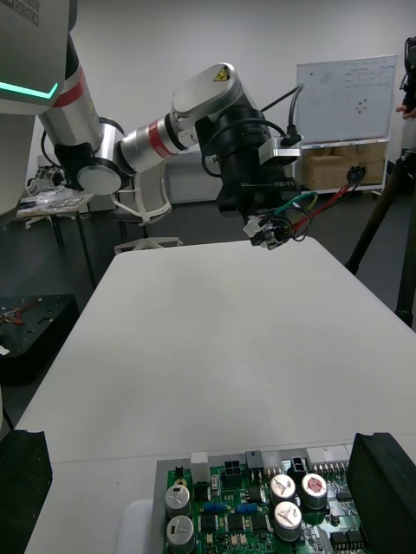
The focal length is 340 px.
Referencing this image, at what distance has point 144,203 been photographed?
302.8 centimetres

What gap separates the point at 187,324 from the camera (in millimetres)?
760

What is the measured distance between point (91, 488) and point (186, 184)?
4789 mm

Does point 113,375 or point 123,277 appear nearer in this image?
point 113,375

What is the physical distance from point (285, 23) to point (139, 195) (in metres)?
2.92

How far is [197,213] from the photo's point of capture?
471.6 cm

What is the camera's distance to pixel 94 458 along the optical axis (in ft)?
1.49

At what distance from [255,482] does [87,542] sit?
0.23m

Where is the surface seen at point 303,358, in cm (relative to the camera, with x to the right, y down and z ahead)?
(18.1, 14.6, 61.3)

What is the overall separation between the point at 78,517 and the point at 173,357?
307mm

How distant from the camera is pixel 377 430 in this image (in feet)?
1.50

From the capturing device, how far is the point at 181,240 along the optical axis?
3677 millimetres

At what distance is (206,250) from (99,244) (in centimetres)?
285.2

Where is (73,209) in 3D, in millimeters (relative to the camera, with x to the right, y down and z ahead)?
(-961, -505, 2513)

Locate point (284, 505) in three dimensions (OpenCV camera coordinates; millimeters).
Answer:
(55, 155, 230)

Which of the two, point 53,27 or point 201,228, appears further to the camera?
point 201,228

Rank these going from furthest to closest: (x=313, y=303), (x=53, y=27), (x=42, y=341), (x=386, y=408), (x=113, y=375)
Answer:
(x=42, y=341), (x=313, y=303), (x=113, y=375), (x=386, y=408), (x=53, y=27)

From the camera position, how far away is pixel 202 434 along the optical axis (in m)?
0.48

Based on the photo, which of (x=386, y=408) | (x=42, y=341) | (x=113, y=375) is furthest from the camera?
(x=42, y=341)

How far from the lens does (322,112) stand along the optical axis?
4.12 m

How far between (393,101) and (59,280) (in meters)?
4.28

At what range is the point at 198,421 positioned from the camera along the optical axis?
0.50m

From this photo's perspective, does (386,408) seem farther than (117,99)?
No
